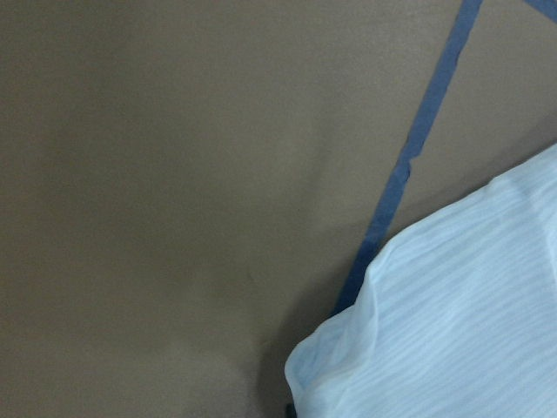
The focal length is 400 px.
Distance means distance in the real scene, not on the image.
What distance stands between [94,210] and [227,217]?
53 millimetres

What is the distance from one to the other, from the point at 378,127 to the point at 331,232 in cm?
5.3

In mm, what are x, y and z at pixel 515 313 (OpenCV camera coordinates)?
(123, 53, 209)

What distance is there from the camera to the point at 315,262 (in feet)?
0.606

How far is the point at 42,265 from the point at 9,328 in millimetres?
27

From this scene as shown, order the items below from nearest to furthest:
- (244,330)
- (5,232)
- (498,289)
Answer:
(5,232) < (244,330) < (498,289)

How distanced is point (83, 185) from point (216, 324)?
0.259 feet

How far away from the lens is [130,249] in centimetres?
16.5

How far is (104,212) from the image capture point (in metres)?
0.162

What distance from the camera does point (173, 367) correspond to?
0.565 ft

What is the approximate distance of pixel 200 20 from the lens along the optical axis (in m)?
0.165

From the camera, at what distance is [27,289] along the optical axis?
0.513 ft

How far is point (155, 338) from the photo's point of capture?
170 millimetres

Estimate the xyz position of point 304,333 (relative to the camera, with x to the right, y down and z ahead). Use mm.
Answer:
(12, 56, 186)

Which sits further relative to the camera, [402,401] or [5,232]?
[402,401]

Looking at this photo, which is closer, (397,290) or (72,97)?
(72,97)

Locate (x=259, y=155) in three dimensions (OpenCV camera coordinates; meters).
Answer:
(-0.008, -0.024, 0.174)

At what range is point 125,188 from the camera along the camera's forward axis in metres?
0.164

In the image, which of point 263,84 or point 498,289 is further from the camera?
point 498,289

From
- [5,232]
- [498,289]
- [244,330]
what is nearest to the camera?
[5,232]

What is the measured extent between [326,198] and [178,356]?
0.309 feet

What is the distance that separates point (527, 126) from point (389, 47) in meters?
0.086

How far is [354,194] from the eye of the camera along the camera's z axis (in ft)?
0.613
